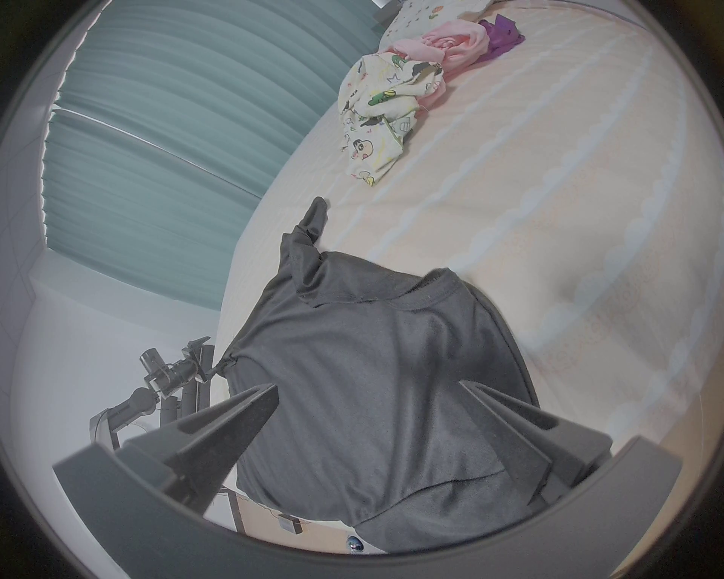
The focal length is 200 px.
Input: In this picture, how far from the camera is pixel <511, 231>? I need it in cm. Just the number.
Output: 12.1
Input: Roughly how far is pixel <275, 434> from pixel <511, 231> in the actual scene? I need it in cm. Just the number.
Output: 37.7
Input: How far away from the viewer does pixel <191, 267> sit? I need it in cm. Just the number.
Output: 164.9
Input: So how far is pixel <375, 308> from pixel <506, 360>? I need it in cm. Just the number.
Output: 11.9
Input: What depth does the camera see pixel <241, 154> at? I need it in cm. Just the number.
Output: 111.9
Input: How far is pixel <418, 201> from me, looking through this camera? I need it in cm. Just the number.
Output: 19.4
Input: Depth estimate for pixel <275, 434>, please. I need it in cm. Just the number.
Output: 24.0
